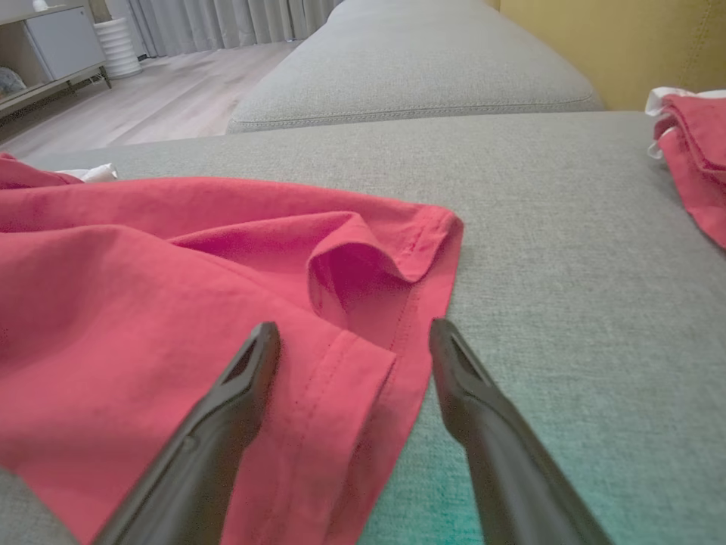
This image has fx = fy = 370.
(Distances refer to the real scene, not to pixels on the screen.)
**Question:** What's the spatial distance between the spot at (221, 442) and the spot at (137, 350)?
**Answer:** 6.3 cm

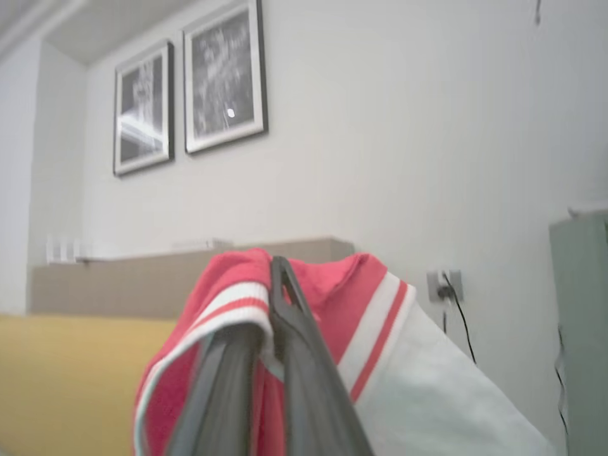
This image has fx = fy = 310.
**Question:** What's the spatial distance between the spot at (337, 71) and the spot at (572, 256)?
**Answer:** 89.5 cm

